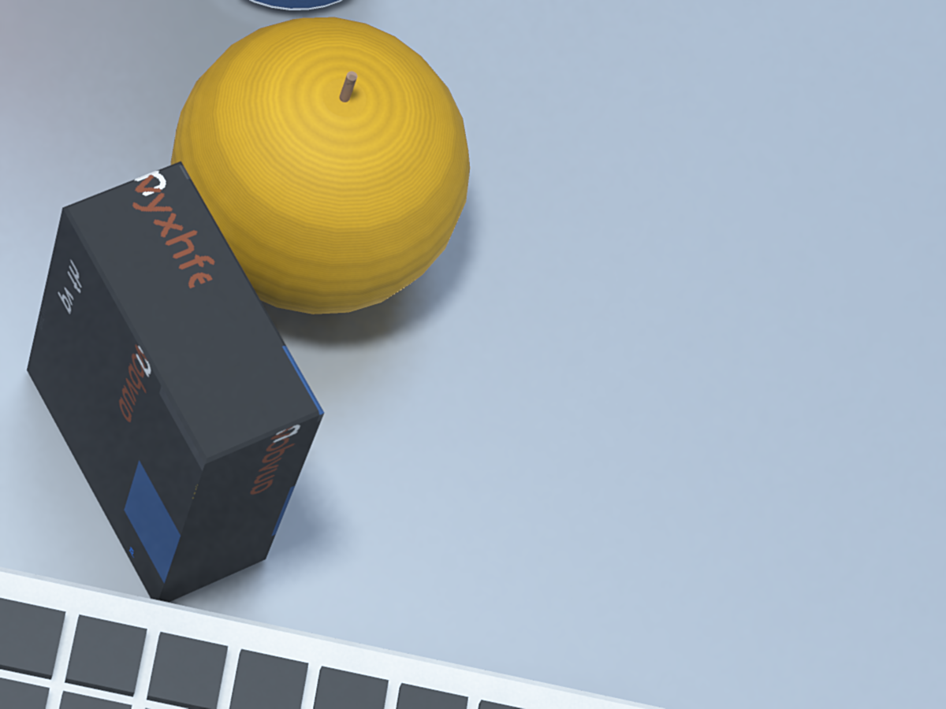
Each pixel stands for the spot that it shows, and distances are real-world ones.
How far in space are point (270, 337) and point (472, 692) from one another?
0.107m

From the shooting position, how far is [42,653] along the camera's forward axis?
820 millimetres

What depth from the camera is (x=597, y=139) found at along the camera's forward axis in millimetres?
930

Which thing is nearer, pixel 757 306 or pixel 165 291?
pixel 165 291

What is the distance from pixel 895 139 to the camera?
94.9 centimetres

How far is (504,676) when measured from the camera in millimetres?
845

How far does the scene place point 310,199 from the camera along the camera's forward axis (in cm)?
83.7

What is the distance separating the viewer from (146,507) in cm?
82.4

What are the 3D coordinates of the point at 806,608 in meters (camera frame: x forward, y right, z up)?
(0.884, 0.082, -0.062)

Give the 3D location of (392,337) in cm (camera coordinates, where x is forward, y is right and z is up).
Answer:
(89.3, -2.0, 0.4)

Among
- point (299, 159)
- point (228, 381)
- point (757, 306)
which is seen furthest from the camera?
point (757, 306)

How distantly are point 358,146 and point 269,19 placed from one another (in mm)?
98

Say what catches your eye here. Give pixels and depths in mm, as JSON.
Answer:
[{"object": "box", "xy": [170, 383], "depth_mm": 780}]

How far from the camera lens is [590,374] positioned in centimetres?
90.0

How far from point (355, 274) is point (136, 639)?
10.0cm

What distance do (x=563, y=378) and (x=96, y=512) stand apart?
0.123 m

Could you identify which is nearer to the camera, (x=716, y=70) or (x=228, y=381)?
(x=228, y=381)

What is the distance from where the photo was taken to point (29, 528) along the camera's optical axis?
2.792 feet
